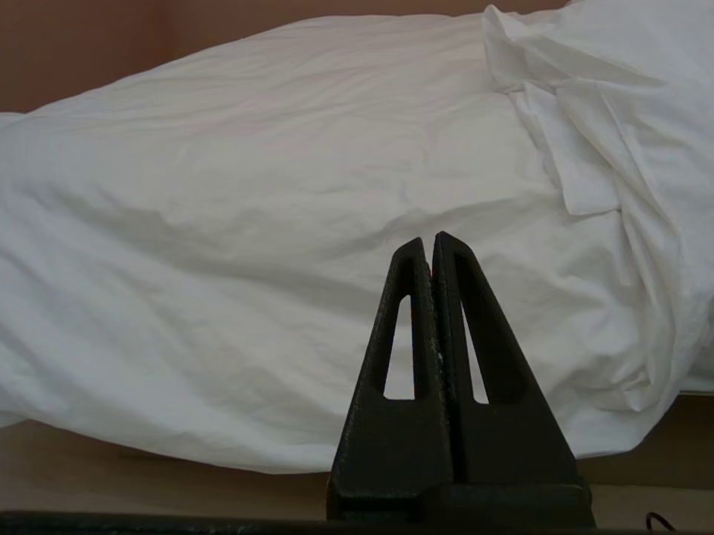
Query: Depth of pixel (515, 121) from the viewer?
Options: 55.4 cm | 121.7 cm
Result: 55.4 cm
Query: Guess how far pixel (108, 400) is from the lens.
Options: 25.9 cm | 51.1 cm
Result: 51.1 cm
Query: How far away does pixel (190, 66) sit from the point where this was shot?
Options: 43.7 cm | 68.7 cm | 108.0 cm
Result: 108.0 cm
Query: Estimate the camera's range to pixel (311, 134).
Options: 58.9 cm | 38.1 cm
Result: 58.9 cm
Query: Who's farther from the camera here, pixel (625, 504) or pixel (389, 157)?
Options: pixel (625, 504) | pixel (389, 157)
Result: pixel (625, 504)
